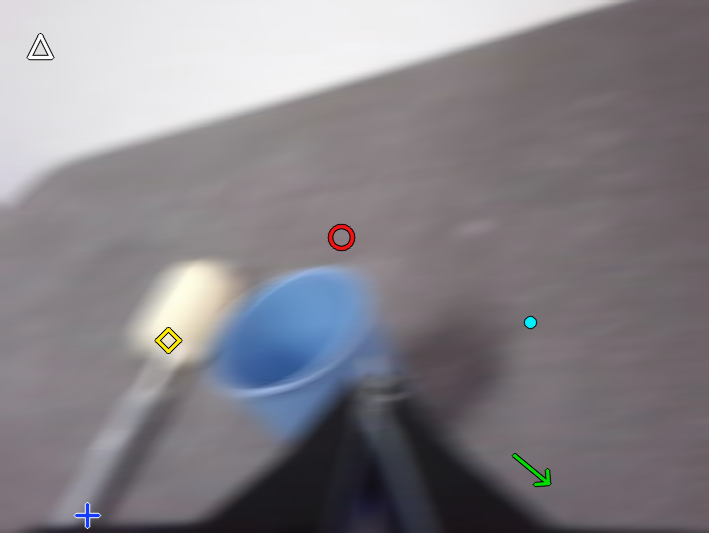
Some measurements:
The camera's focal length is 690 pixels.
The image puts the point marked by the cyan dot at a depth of 41.5 cm.
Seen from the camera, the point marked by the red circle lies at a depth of 57.6 cm.
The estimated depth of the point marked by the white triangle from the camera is 92.5 cm.
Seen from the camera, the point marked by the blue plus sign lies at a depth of 45.2 cm.
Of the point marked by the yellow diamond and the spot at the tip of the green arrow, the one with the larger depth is the point marked by the yellow diamond.
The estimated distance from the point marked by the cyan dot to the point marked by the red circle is 20.7 cm.
